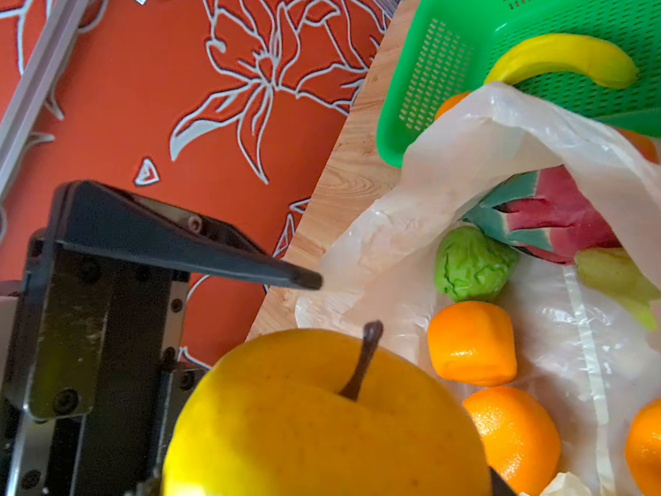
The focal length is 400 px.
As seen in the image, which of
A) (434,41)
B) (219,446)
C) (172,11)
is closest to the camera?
(219,446)

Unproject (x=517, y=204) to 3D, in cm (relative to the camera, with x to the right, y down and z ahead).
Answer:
(14.5, -3.1, 31.0)

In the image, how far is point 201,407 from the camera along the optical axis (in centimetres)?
7.8

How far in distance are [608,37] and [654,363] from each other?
0.945 ft

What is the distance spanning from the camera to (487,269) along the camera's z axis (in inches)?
13.45

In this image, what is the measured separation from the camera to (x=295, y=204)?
0.766 meters

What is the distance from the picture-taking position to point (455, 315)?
0.330 metres

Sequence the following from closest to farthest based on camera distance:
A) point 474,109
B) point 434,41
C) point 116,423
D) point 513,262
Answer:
point 116,423
point 474,109
point 513,262
point 434,41

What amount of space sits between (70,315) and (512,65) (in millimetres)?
452

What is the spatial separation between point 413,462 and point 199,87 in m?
0.669

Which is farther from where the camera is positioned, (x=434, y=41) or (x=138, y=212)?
(x=434, y=41)

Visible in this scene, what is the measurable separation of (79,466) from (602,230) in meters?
0.311

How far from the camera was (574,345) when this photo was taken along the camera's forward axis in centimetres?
31.4

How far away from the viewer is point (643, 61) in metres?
0.352

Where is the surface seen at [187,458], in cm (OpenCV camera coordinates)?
(-2.6, 3.6, 7.2)

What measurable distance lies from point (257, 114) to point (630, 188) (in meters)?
0.626

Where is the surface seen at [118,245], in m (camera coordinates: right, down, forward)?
(-0.062, -0.001, 0.115)

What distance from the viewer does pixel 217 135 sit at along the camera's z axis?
0.665m

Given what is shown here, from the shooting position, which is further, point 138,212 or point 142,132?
point 142,132

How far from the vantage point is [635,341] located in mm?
285

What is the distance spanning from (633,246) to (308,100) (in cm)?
65.6

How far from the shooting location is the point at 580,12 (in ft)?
1.379
